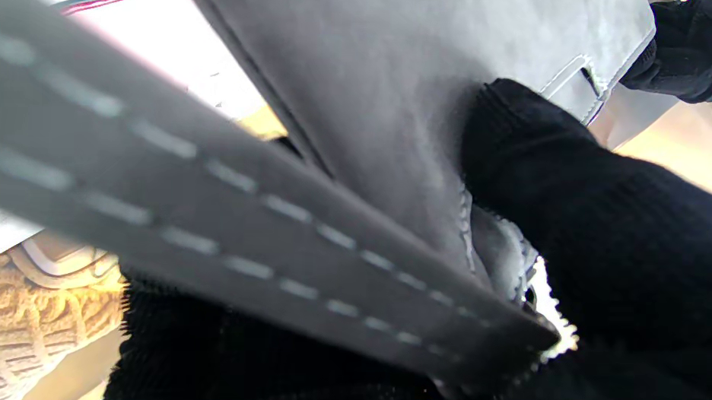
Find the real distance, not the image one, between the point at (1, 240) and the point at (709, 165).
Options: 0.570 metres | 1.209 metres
1.209 metres
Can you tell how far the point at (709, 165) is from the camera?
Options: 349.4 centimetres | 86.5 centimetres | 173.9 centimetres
86.5 centimetres
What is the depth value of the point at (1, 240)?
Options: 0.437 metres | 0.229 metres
0.437 metres
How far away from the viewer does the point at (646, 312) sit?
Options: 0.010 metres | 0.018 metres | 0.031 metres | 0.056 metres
0.056 metres
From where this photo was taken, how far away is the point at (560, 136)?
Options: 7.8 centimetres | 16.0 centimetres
7.8 centimetres
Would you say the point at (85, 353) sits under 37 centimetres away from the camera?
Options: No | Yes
No
